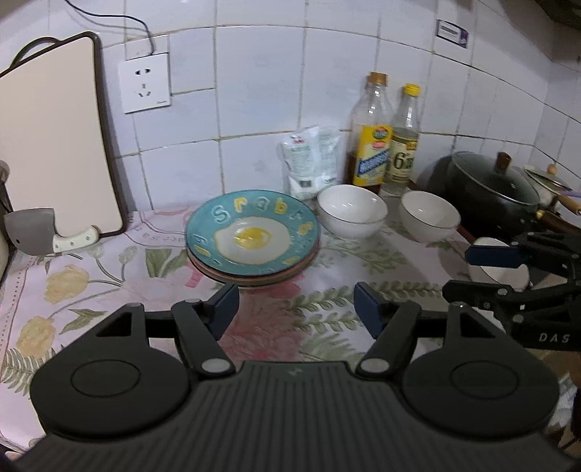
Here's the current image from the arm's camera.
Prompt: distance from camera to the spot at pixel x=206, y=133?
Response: 44.9 cm

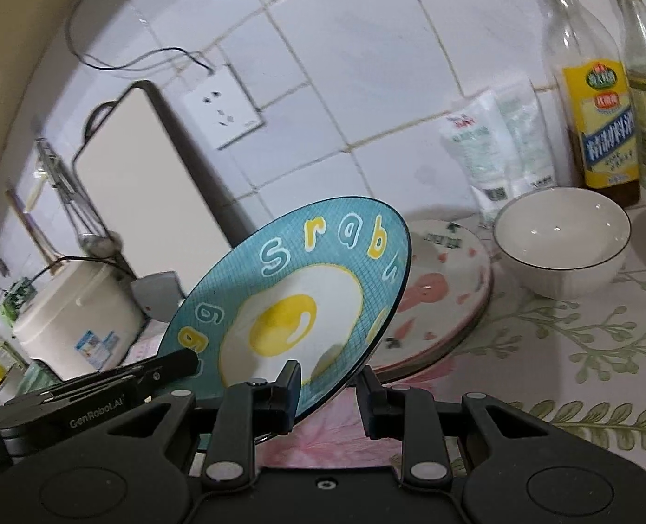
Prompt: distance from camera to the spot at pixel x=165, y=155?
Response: 44.2 cm

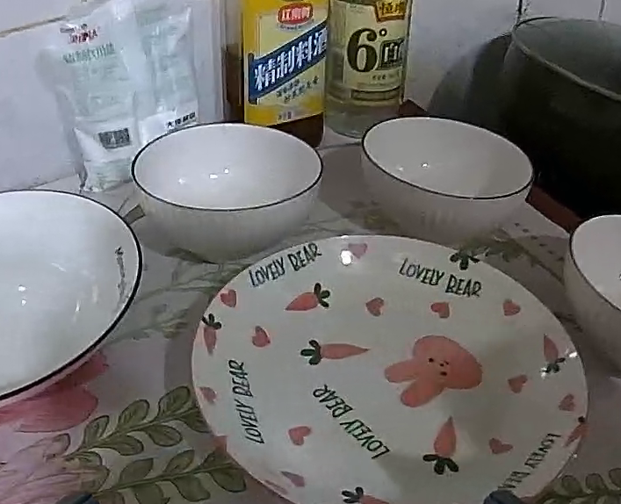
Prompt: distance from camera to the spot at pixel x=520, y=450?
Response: 30.0 cm

